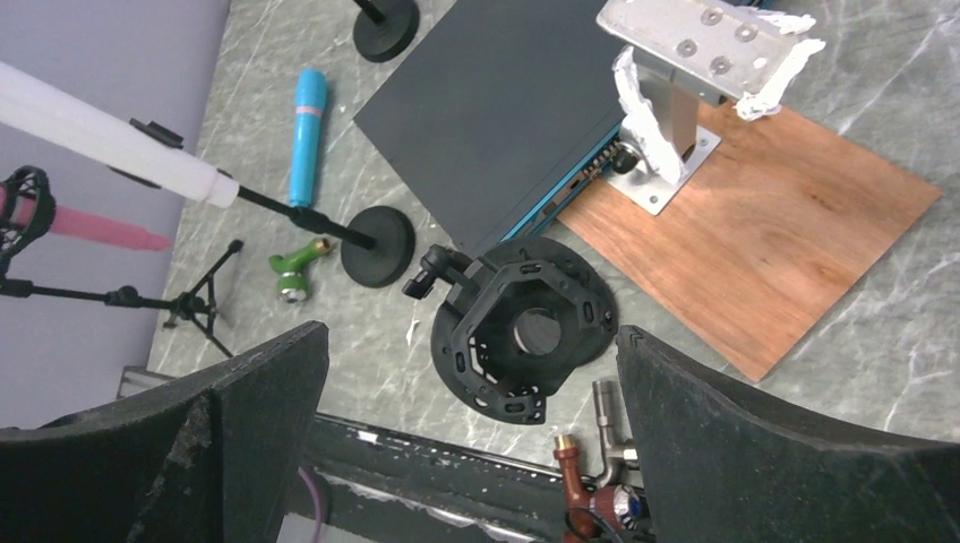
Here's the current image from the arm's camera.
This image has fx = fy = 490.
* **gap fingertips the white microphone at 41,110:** 13.1 inches
